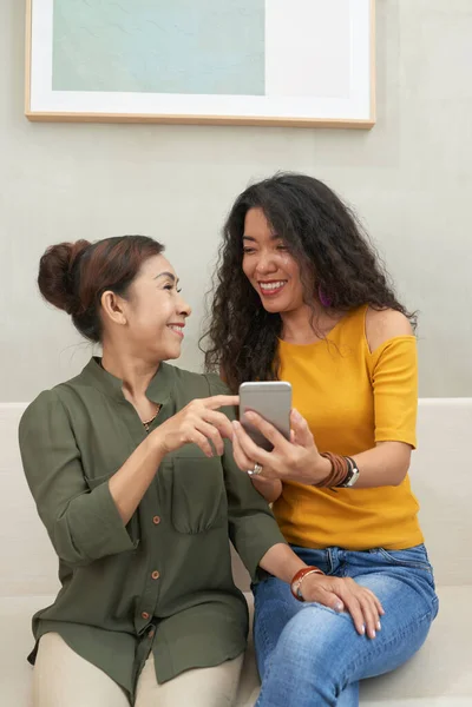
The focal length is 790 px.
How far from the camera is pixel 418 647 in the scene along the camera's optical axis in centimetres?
150

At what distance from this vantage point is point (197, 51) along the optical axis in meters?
2.14

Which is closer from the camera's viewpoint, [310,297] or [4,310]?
[310,297]

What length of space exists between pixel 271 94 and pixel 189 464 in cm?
110

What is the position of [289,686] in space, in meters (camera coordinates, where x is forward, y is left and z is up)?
(1.24, -0.08, -0.52)

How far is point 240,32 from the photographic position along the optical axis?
2.15 metres

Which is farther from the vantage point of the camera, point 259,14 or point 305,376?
point 259,14

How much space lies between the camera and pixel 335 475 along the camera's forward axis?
146cm

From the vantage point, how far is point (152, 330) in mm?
1581

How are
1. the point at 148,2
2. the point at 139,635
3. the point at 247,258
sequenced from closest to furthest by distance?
the point at 139,635 < the point at 247,258 < the point at 148,2

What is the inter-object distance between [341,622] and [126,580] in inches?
16.5

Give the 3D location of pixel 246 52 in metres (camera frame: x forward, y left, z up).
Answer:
(2.15, -0.03, 0.82)

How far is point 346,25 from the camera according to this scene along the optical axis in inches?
85.4

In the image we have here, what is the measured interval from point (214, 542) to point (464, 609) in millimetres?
681

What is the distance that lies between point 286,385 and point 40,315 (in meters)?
1.06

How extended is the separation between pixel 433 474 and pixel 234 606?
0.71 meters

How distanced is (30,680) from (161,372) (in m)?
0.65

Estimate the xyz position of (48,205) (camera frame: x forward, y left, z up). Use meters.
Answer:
(2.17, 0.51, 0.40)

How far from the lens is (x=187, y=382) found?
5.60ft

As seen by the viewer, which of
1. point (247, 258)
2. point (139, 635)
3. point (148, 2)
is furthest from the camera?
point (148, 2)

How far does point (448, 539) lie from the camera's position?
2.04 meters

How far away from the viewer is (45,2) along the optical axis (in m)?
2.11
